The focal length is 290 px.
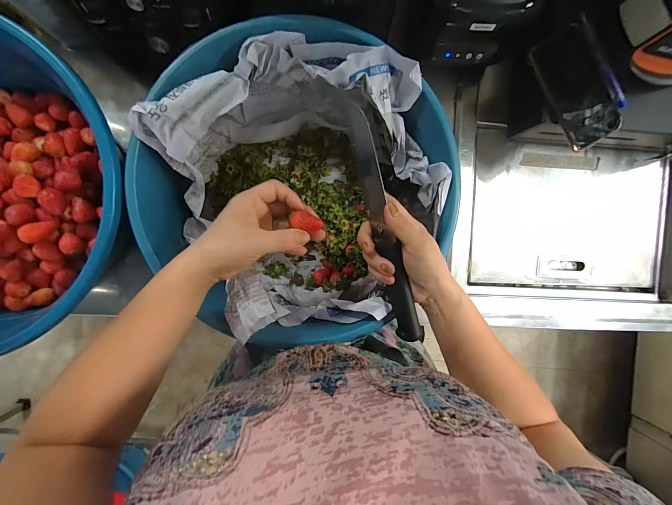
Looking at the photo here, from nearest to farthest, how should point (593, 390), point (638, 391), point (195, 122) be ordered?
point (195, 122)
point (593, 390)
point (638, 391)

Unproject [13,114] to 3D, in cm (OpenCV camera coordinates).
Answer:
(-40.5, -17.3, 37.0)

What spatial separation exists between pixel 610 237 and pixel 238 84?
687 mm

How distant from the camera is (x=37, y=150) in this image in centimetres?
37.7

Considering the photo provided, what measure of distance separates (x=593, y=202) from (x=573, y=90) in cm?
23.8

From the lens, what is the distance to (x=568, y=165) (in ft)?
1.726

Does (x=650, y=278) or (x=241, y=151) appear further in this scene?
(x=650, y=278)

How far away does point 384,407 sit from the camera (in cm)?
19.2

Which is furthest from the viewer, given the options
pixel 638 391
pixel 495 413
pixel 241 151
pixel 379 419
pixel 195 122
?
pixel 638 391

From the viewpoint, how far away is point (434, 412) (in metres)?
0.189

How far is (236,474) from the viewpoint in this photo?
0.161m

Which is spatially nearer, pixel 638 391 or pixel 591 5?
pixel 591 5

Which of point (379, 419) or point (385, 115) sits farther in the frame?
point (385, 115)

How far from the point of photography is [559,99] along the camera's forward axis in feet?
1.379

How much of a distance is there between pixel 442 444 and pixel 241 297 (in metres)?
0.217

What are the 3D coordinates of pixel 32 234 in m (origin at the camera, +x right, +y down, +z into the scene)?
(-0.367, -0.021, 0.355)

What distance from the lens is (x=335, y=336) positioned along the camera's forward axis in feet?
1.136

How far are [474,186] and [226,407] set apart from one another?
1.643 ft

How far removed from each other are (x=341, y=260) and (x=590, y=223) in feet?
1.624

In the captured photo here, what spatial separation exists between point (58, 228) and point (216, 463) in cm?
39.0

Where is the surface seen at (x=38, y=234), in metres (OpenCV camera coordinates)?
(-0.364, -0.022, 0.360)

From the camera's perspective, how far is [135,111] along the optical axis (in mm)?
297

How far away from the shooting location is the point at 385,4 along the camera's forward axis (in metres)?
0.322
